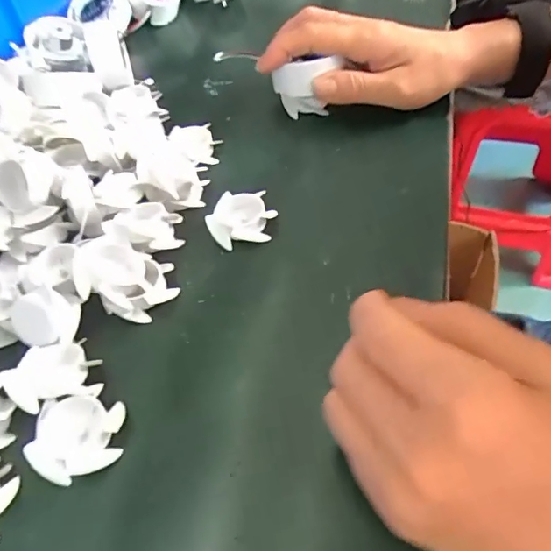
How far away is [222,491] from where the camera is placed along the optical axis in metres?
0.201

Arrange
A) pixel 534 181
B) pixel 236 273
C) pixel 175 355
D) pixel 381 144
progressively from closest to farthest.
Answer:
pixel 175 355 < pixel 236 273 < pixel 381 144 < pixel 534 181

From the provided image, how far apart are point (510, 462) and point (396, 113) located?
26.5cm

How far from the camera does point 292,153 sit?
1.110 feet

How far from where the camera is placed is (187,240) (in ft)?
0.970

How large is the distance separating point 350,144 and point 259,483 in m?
0.231

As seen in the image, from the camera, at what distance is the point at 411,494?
0.153m

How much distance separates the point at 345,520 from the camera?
19.2 cm

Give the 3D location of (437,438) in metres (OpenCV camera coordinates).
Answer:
(0.048, 0.048, 0.145)

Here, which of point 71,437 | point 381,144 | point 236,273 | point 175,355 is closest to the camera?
point 71,437

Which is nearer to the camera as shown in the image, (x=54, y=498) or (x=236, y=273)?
(x=54, y=498)

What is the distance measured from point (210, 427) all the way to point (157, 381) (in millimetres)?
38

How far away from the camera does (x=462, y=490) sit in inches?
5.61

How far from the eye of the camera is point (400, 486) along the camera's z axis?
15.6cm

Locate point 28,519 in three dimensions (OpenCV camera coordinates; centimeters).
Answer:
(-10.2, 10.1, 20.3)

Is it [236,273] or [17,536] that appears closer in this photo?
[17,536]

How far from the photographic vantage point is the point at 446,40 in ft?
1.100

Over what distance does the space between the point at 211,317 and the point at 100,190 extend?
0.101 m

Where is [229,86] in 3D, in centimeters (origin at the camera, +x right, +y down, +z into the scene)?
(-3.8, -15.5, 39.9)

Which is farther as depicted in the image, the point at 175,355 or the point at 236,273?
the point at 236,273

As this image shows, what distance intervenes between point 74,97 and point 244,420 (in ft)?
0.881

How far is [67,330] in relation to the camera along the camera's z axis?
0.241 metres

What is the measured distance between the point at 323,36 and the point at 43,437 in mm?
288
